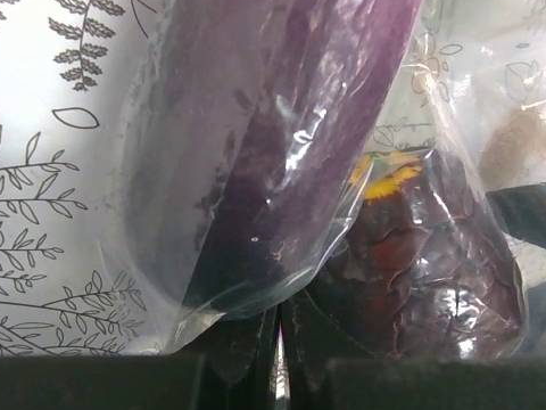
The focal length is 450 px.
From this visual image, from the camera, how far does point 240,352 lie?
8.0 centimetres

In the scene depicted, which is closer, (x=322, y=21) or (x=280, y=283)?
(x=322, y=21)

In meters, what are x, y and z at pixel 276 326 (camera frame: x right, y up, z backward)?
(0.001, -0.028, -0.103)

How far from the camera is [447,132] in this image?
16.8cm

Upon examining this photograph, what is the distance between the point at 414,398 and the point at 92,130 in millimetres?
91

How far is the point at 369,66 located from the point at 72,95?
61 mm

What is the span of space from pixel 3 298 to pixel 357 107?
0.307 ft

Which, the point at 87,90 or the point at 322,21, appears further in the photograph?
the point at 87,90

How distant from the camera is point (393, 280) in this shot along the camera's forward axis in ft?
0.39

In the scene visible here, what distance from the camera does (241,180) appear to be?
0.08m

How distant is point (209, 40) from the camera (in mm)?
77

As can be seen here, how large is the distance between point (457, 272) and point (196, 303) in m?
0.07

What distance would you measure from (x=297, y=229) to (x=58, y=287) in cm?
6.7

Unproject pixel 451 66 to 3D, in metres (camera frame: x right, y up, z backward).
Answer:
(0.062, 0.048, -0.154)

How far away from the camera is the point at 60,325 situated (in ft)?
0.39

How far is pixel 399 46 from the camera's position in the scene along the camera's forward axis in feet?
0.28

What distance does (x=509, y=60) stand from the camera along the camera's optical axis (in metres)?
0.17

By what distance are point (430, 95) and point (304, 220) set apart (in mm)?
91

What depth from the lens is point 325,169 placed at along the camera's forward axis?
0.09 meters

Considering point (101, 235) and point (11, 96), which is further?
point (101, 235)

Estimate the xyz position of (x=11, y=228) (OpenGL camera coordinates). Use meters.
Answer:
(-0.059, -0.005, -0.101)
